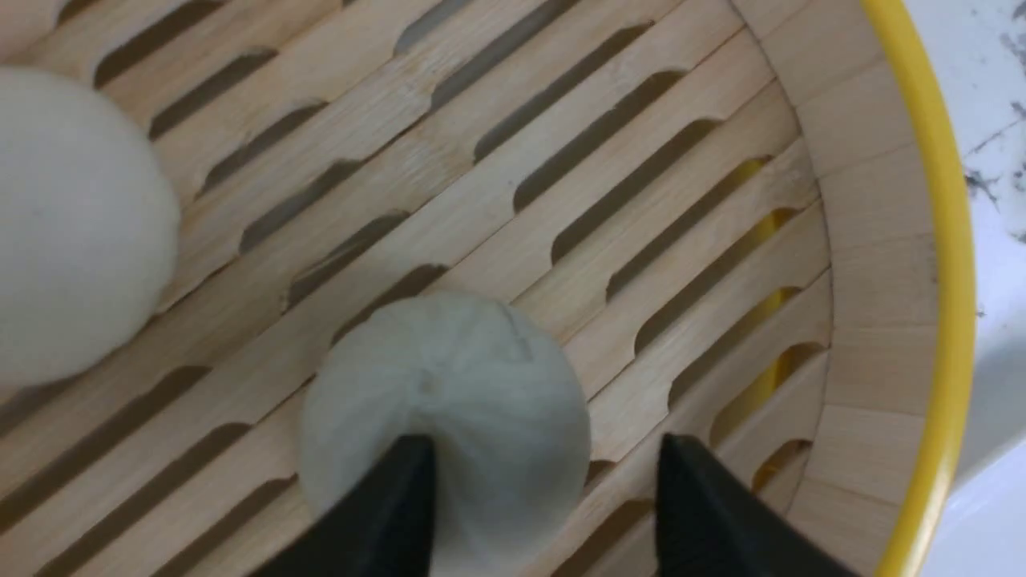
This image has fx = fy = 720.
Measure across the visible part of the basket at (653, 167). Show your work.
Physical size ≈ 14.9 cm
Edge pixels: (168, 288), (972, 288)
Apparent size = 972 − 168 = 804 px
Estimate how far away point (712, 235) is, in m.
0.161
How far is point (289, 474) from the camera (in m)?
0.137
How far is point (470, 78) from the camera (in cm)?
15.1
